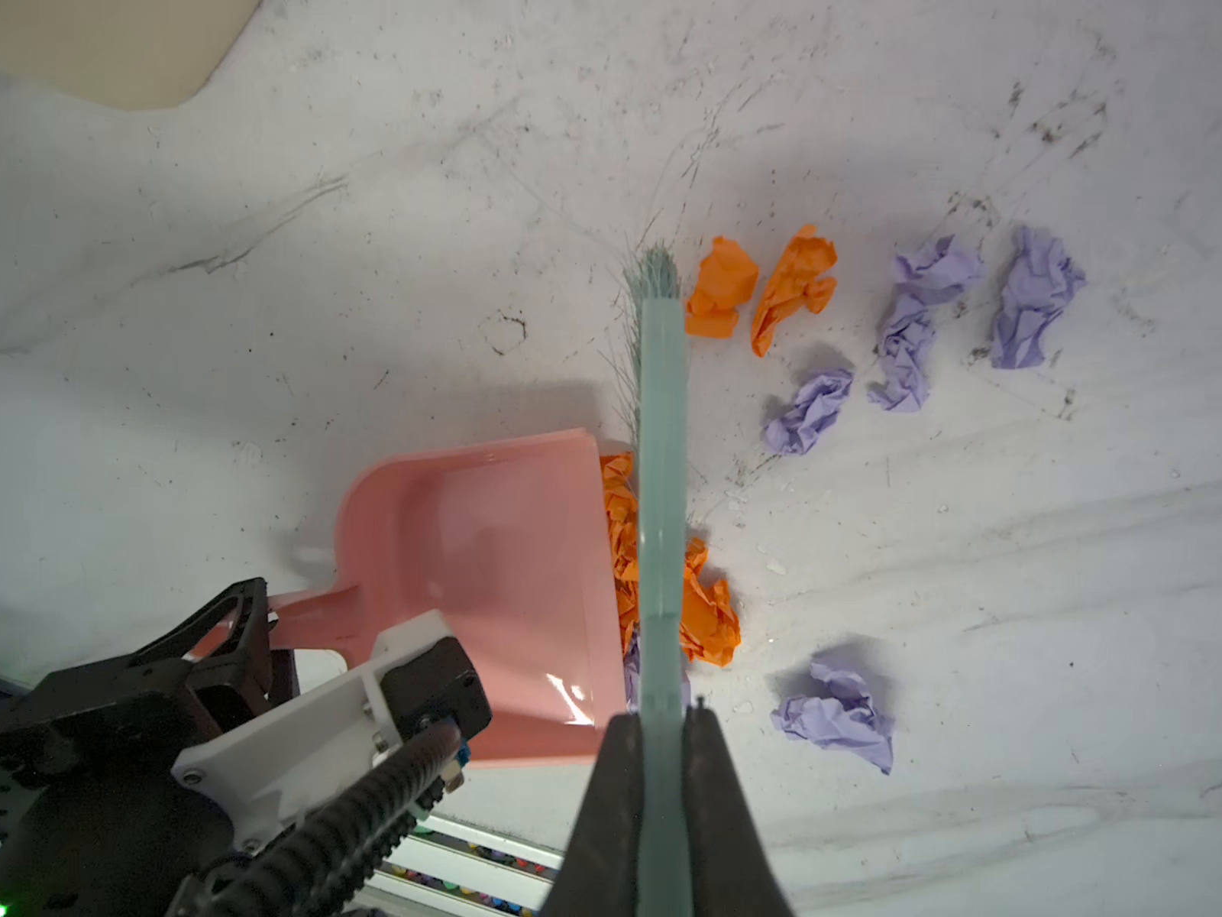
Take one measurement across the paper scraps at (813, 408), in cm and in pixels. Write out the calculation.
True size ≈ 5.0 cm
Edge pixels: (772, 452), (849, 371)
Size in the image = sqrt((849 - 772)^2 + (452 - 371)^2) = 112 px
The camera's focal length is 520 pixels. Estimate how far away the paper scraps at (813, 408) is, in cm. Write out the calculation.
Distance from the camera = focal length * true size / size in the image = 520 * 5.0 / 112 = 23.2 cm
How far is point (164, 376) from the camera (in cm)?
28.8
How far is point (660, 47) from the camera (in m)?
0.233
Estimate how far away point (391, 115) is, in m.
0.253
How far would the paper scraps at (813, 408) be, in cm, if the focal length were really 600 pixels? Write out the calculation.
Distance from the camera = focal length * true size / size in the image = 600 * 5.0 / 112 = 26.8 cm
